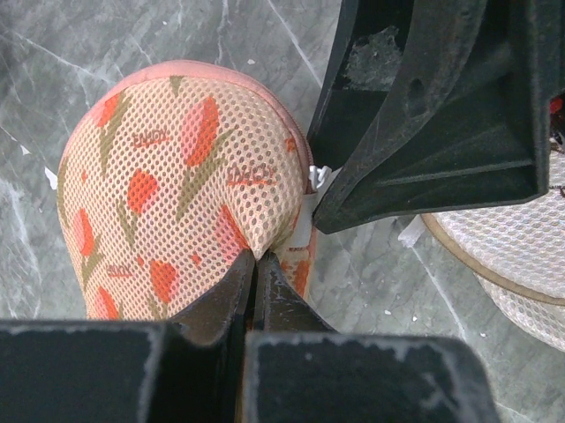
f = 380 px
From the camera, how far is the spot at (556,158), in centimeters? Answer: 20.5 cm
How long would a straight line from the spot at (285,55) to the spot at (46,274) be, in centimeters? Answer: 24.9 cm
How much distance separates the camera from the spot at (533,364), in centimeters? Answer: 24.1 cm
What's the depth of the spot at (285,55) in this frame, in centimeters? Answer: 27.0 cm
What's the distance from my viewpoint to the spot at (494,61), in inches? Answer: 3.2 in
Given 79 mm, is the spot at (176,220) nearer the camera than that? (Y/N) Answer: N
